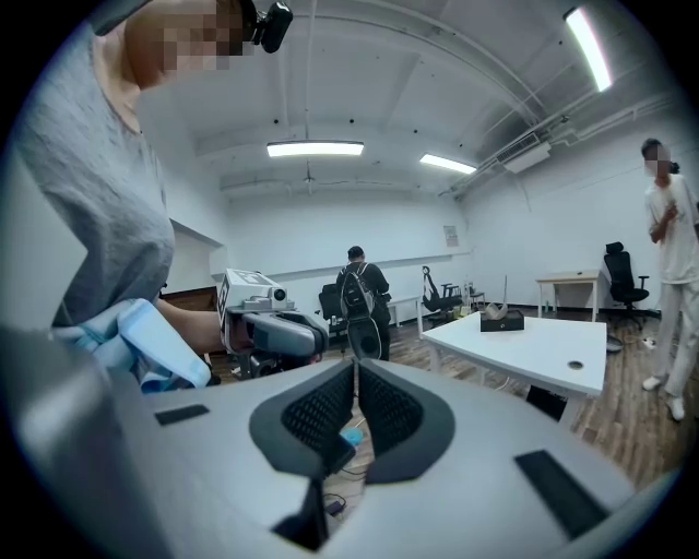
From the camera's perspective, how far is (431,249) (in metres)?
3.715

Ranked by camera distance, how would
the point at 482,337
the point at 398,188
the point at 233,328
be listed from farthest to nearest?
the point at 398,188
the point at 482,337
the point at 233,328

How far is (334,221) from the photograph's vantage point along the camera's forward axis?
3.242 meters

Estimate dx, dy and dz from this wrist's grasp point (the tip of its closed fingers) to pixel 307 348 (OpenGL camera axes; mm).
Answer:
(-40, -18, -47)

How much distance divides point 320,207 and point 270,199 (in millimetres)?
1053

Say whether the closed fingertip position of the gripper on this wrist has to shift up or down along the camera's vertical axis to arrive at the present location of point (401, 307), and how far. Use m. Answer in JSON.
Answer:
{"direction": "down", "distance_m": 0.610}

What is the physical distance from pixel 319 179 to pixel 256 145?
1.235 meters

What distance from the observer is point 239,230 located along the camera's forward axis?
2818mm

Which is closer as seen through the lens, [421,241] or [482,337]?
[482,337]

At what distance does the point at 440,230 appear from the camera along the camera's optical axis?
150.02 inches

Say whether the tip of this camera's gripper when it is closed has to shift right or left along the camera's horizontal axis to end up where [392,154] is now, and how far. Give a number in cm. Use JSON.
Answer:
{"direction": "right", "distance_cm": 70.2}

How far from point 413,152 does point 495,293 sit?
3.778 metres

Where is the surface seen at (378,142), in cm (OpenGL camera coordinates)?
(39.5, 224.6, -228.7)

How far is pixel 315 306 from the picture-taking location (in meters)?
3.160

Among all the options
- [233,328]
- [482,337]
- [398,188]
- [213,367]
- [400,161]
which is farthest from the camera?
[398,188]

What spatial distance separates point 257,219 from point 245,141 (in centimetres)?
148.3

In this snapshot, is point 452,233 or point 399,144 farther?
point 452,233

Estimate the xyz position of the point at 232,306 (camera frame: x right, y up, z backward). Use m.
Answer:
(-0.169, -0.040, -0.196)

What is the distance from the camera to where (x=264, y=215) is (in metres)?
2.936

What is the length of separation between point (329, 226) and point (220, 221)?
2079 millimetres

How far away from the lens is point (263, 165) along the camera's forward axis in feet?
7.660

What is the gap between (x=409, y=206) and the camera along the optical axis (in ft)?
11.945

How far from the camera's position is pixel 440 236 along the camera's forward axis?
379.8 centimetres

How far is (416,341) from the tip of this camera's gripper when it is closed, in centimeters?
290.1

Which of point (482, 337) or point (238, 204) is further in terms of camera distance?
point (238, 204)

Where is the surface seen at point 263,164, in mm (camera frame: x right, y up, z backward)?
(-1560, 1948, -2306)

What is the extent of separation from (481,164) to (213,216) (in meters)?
4.888
